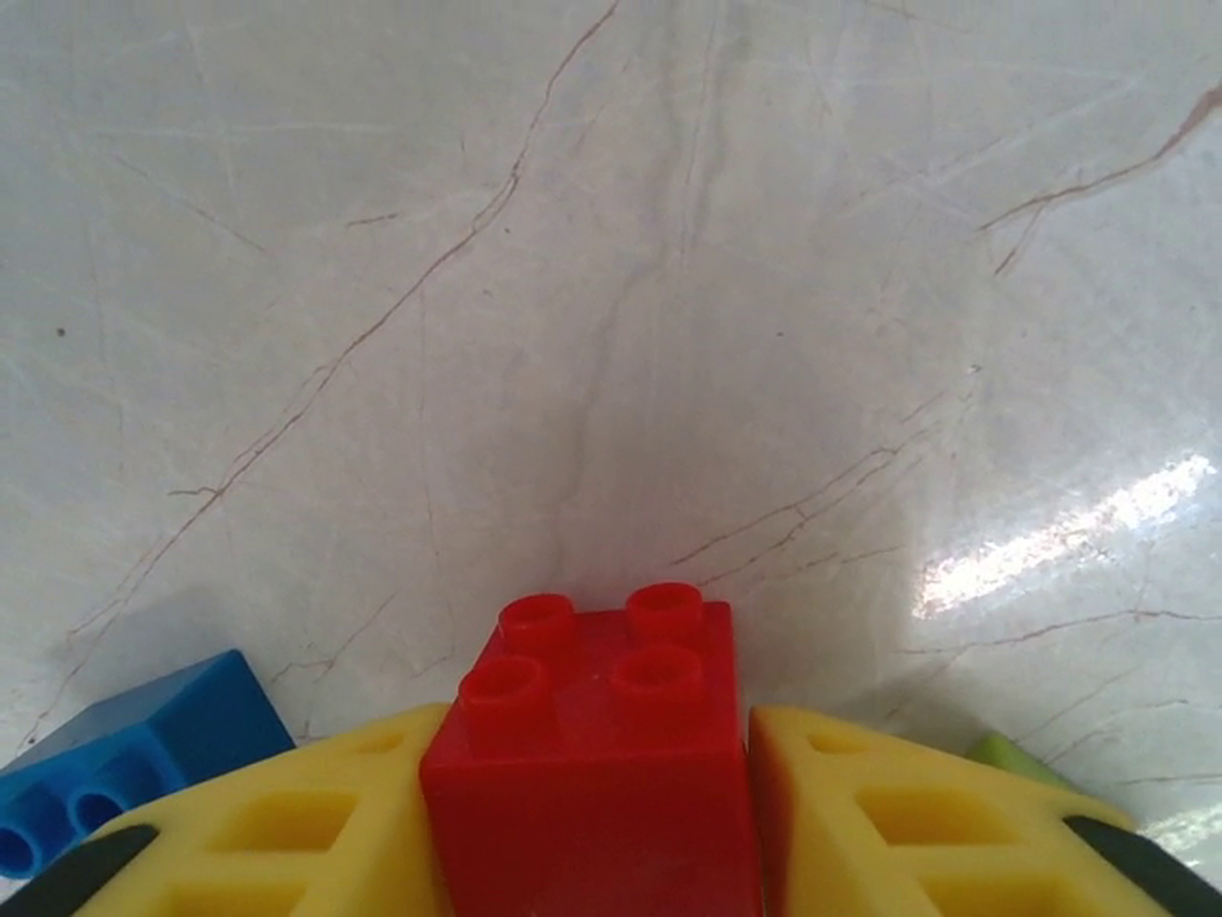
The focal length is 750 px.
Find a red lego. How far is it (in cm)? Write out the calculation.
Location: (583, 768)
Edges: (420, 776), (741, 746)
Size in pixels = sqrt((741 - 420)**2 + (776 - 746)**2) = 322 px
Physical size ~ 3.1 cm
Distance from the camera = focal length * physical size / size in pixels = 750 * 3.1 / 322 = 7.2 cm
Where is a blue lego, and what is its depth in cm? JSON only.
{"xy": [197, 725], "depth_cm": 10.0}
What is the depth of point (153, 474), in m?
0.106
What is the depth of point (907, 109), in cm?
8.0
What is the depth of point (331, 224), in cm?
9.3
